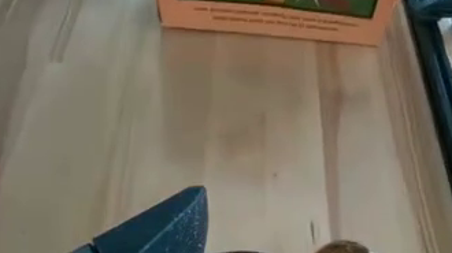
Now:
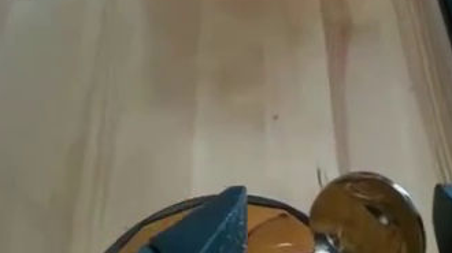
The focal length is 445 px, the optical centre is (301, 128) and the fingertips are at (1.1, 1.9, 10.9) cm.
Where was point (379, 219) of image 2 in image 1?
out of view
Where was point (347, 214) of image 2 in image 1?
out of view
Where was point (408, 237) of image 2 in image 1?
out of view
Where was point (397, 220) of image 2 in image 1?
out of view
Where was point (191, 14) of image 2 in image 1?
[202, 79]
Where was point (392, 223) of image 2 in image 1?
out of view
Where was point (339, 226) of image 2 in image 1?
out of view
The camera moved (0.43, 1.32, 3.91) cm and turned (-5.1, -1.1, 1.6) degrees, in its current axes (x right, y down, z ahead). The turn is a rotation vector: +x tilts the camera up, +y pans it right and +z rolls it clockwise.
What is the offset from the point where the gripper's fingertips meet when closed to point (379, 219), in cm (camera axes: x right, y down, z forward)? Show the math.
Same point in image 1: out of view, so can't triangulate
Depth by eye ~ 10.6 cm
Right of the camera = (x - centre x) * depth / focal length = (379 - 301) * 10.6 / 445 = 1.9 cm
Down from the camera = (y - centre y) * depth / focal length = (219 - 128) * 10.6 / 445 = 2.2 cm
Offset = (right, down, depth) - fingertips = (1.9, 2.2, 10.6) - (1.1, 1.9, 10.9) = (0.8, 0.3, -0.3) cm
Between the fingers? yes
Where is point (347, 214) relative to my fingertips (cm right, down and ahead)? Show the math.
Same point in image 1: out of view, so can't triangulate
Depth by eye ~ 11.3 cm
Right of the camera = (x - centre x) * depth / focal length = (347 - 301) * 11.3 / 445 = 1.2 cm
Down from the camera = (y - centre y) * depth / focal length = (214 - 128) * 11.3 / 445 = 2.2 cm
Offset = (right, down, depth) - fingertips = (1.2, 2.2, 11.3) - (1.1, 1.9, 10.9) = (0.1, 0.3, 0.4) cm
Between the fingers? yes
